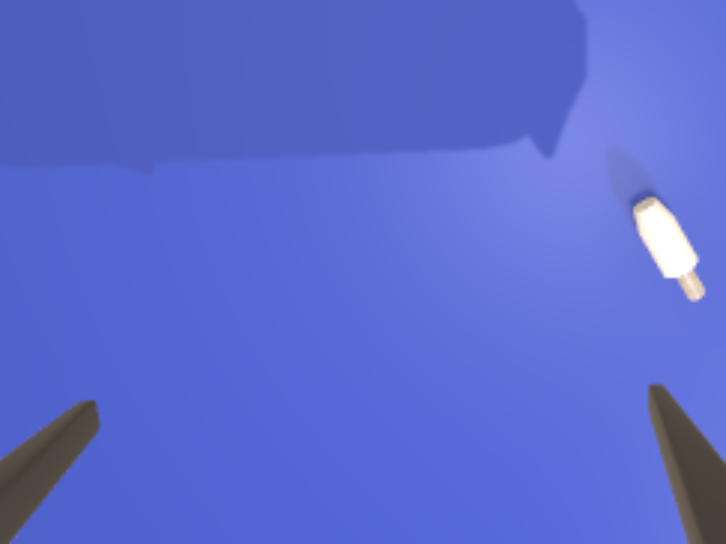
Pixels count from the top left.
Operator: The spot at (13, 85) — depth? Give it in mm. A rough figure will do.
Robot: 237
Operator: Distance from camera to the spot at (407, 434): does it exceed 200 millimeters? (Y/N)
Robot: Y.
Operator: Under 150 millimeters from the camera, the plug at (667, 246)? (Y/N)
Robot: N.
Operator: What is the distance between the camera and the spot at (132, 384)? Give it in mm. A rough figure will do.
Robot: 268
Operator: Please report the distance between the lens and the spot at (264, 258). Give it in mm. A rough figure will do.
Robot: 247
